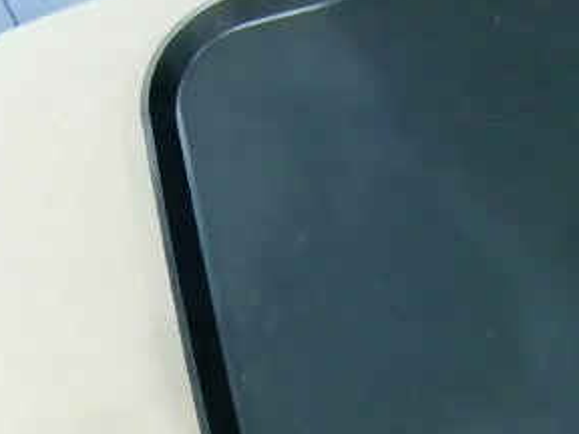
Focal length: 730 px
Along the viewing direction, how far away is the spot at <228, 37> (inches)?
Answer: about 14.4in
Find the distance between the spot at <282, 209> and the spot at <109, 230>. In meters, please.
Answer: about 0.084m
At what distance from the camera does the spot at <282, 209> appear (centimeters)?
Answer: about 32.8cm
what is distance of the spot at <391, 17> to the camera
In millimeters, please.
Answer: about 356mm
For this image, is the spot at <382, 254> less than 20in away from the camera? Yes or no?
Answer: yes
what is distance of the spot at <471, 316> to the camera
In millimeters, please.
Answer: about 299mm
